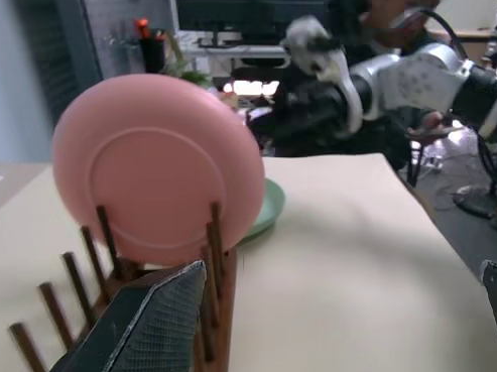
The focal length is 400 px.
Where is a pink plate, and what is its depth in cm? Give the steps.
Position in the image: (149, 147)
Endpoints: (76, 98), (240, 239)
Apparent size = sqrt((240 - 76)**2 + (239 - 98)**2) = 216 px
Physical size ~ 18.3 cm
Distance from the camera = focal length * physical size / apparent size = 400 * 18.3 / 216 = 33.9 cm
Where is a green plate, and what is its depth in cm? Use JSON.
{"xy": [274, 197], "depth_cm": 56.4}
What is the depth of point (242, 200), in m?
0.367
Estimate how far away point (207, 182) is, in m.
0.351
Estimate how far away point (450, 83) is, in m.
0.405
